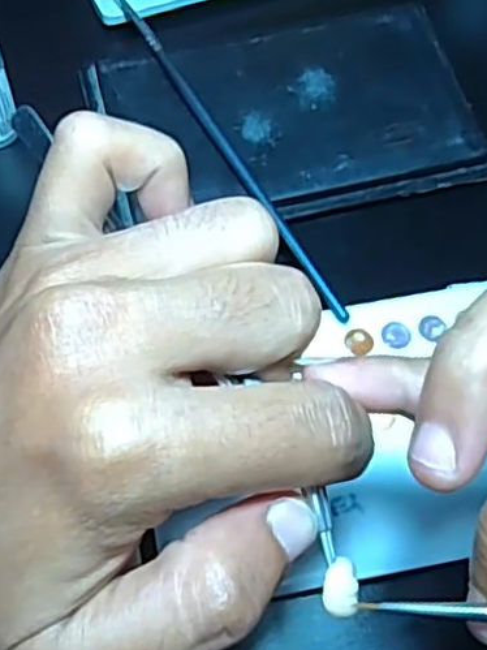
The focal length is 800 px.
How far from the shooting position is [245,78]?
1.075 feet

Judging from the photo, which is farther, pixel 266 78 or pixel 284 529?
pixel 266 78

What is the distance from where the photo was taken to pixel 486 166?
1.065 feet

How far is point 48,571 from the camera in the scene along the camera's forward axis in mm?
150

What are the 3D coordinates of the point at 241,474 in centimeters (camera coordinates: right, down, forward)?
(-0.1, 2.8, 15.1)

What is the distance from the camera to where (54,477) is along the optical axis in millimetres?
145

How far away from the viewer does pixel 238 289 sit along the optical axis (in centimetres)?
16.8

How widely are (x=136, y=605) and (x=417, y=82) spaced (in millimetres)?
257

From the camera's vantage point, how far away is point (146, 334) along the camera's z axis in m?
0.157

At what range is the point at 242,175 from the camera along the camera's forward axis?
307 millimetres

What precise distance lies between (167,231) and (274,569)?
0.074 metres

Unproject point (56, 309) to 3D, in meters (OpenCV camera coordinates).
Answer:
(-0.036, -0.003, 0.152)

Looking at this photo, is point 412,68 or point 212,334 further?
point 412,68

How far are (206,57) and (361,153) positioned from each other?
7.7 centimetres

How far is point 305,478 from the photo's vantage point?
6.28 inches

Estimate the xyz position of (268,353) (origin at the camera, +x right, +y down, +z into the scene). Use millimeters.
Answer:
(5, 6, 171)

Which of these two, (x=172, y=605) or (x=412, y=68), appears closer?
(x=172, y=605)

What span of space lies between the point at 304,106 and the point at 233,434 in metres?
0.208

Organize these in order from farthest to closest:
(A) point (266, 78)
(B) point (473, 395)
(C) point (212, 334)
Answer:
(A) point (266, 78)
(C) point (212, 334)
(B) point (473, 395)

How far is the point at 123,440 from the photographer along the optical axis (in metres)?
0.141

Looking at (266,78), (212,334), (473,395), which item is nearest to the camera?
(473,395)

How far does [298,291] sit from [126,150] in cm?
5.0

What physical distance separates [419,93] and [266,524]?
229mm
